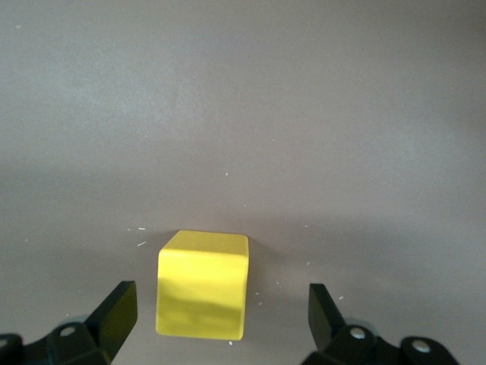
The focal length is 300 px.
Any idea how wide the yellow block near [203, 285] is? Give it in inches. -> Roughly 1.9 in.
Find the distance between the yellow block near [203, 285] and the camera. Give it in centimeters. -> I'd say 15.9 cm.
